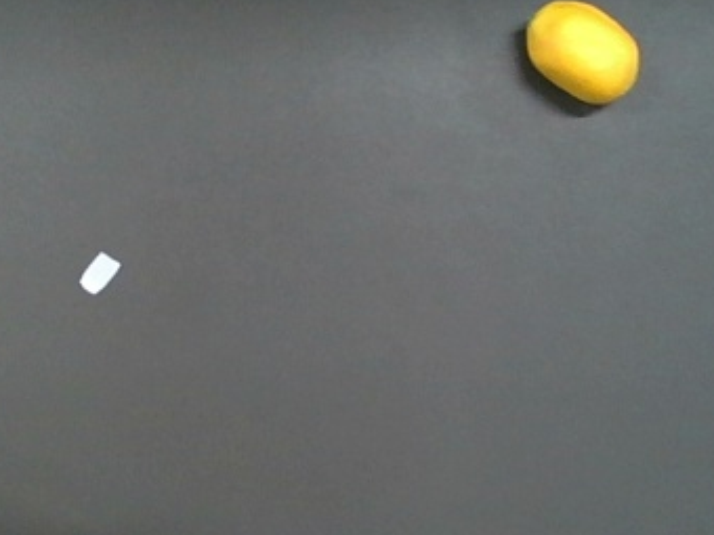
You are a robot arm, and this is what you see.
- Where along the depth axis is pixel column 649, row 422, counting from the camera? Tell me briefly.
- About 614mm.
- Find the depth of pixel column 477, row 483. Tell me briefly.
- Close to 602mm.
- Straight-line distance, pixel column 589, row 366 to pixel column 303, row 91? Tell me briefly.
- 291mm or so.
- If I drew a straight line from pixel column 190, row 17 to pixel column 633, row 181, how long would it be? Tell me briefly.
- Estimated: 344mm.
